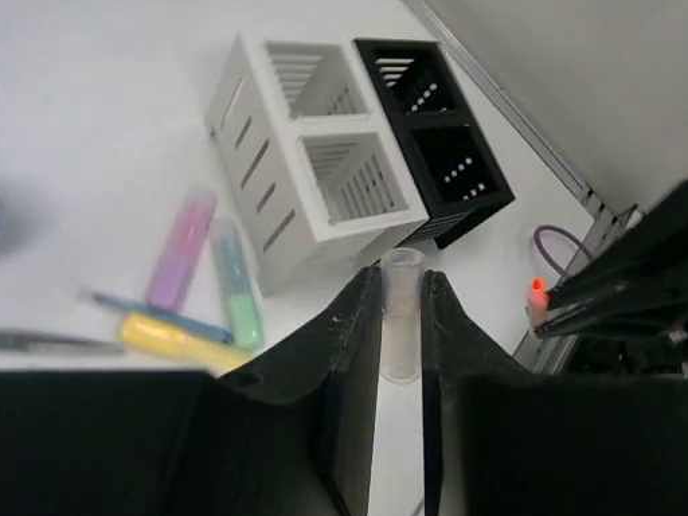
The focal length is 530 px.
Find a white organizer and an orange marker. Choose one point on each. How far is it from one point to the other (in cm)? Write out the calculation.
White organizer: at (333, 148), depth ~ 45.9 cm
Orange marker: at (536, 296), depth ~ 31.2 cm
Difference across the image ~ 18.0 cm
Depth difference = 45.9 - 31.2 = 14.7 cm
Total distance = sqrt(difference across the image**2 + depth difference**2) = sqrt(18.0**2 + 14.7**2) = 23.2 cm
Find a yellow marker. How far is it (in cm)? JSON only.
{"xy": [143, 332], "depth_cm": 40.0}
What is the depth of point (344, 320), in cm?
10.2
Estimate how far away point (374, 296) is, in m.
0.12
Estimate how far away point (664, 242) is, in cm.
29.2
